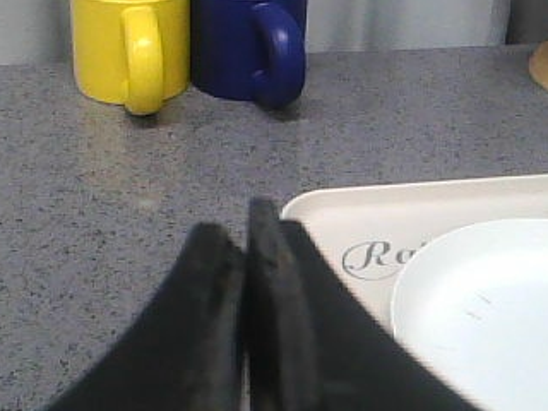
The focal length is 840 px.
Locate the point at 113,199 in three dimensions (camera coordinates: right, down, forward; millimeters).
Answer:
(-95, -3, 499)

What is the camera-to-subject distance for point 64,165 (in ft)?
1.74

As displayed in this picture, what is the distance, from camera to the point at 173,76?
0.61 m

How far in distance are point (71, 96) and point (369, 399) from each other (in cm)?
57.4

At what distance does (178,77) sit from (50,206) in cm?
17.0

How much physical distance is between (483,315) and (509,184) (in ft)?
0.39

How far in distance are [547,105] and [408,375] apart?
1.926ft

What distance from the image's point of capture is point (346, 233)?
0.48 meters

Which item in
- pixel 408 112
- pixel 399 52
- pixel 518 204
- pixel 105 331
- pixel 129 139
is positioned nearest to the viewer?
pixel 105 331

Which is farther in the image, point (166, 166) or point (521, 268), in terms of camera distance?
point (166, 166)

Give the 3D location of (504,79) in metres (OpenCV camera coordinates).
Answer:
(0.183, -0.100, 0.667)

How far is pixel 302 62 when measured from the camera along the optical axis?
0.57 m

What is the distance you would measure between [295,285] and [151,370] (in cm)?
2.4

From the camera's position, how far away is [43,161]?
1.751 feet

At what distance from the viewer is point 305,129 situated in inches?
23.06

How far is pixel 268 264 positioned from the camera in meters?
0.11

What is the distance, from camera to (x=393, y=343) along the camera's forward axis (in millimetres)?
87

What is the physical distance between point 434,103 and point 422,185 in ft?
0.47

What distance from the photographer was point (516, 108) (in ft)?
2.04

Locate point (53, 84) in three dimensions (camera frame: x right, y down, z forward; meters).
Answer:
(-0.170, -0.092, 0.636)

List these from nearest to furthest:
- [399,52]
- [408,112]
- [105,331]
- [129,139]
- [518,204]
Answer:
[105,331] → [518,204] → [129,139] → [408,112] → [399,52]

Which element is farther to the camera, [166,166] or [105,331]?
[166,166]
